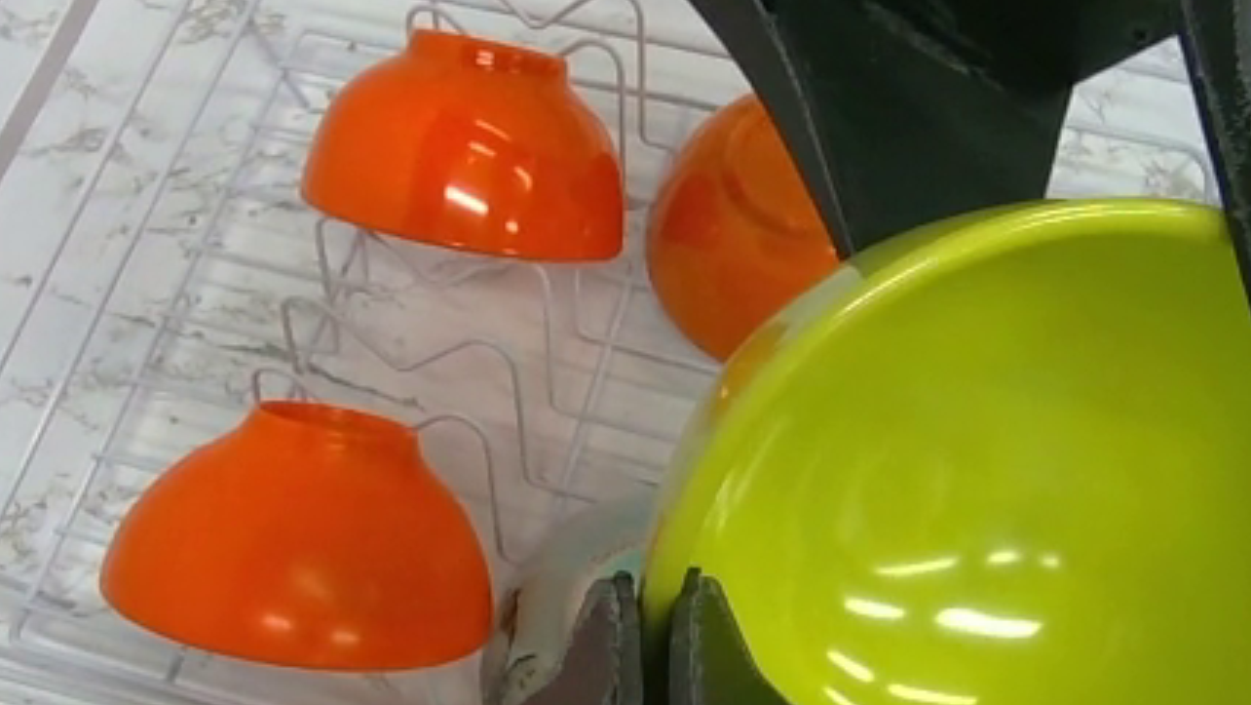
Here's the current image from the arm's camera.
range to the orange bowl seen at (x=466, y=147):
0.349 meters
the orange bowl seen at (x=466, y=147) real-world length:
0.096 meters
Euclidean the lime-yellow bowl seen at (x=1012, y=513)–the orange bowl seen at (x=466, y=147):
0.224 meters
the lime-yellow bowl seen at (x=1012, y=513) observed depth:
0.192 meters
